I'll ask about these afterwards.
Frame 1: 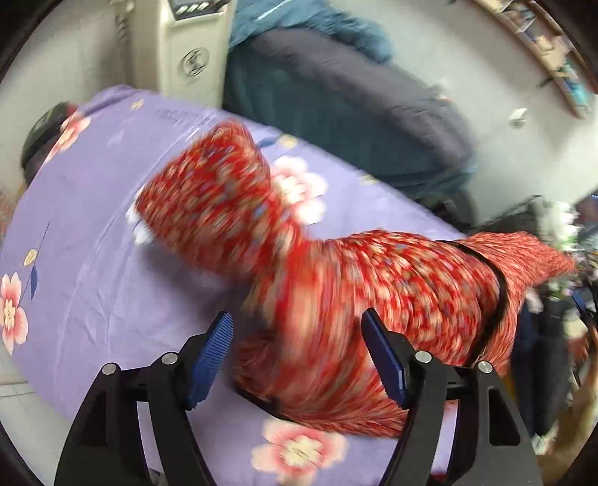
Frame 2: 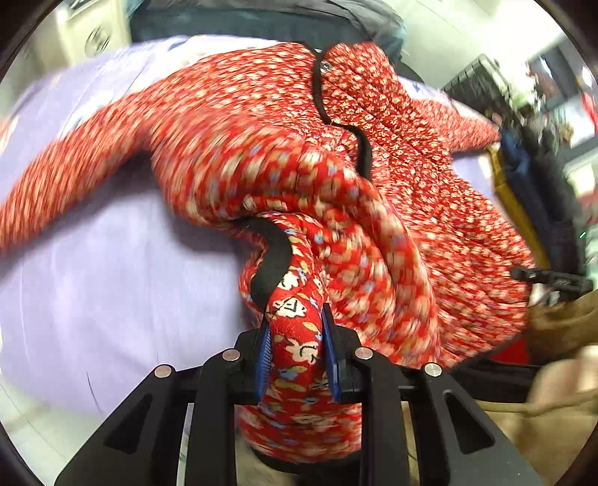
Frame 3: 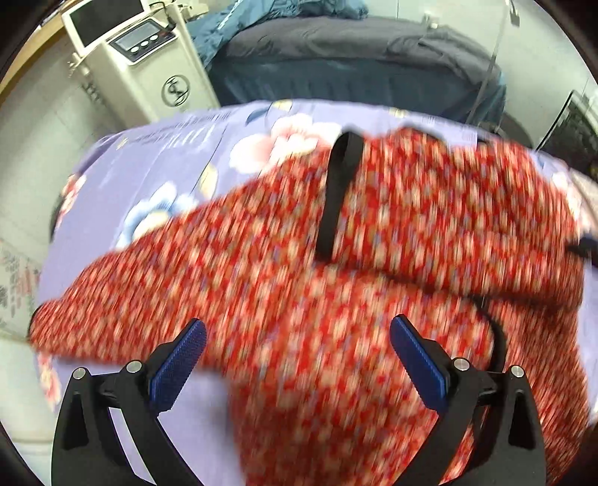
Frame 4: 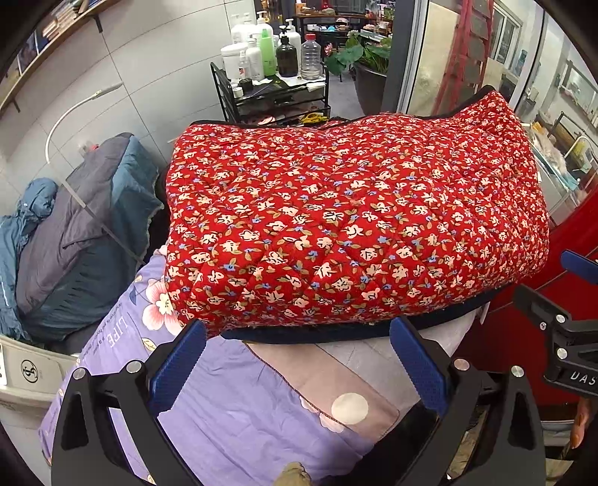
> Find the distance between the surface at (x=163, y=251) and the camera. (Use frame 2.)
The depth is 24.3 cm.
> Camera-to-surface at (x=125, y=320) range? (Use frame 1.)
Close to 27.0 cm.
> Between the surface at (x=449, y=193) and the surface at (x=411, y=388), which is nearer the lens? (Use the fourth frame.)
The surface at (x=449, y=193), it seems.
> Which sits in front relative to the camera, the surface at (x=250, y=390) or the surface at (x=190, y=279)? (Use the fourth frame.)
It's the surface at (x=190, y=279).
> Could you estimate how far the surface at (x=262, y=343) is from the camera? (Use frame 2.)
It's 9.3 cm away.
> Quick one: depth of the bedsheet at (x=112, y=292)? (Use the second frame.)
It's roughly 21.2 cm from the lens.
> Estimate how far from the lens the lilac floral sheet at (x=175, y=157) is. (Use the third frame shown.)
Somewhere near 34.6 cm.
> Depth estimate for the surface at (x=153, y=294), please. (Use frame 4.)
It's roughly 52.7 cm from the lens.
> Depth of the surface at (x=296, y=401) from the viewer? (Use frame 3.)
Looks like 13.8 cm.
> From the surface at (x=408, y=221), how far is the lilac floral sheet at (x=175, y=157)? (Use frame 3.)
About 38.3 cm apart.
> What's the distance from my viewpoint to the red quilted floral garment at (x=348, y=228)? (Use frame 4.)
Roughly 17.8 cm.
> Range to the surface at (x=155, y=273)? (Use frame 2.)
It's about 23.5 cm away.
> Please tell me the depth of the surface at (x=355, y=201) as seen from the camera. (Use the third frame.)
17.1 cm.
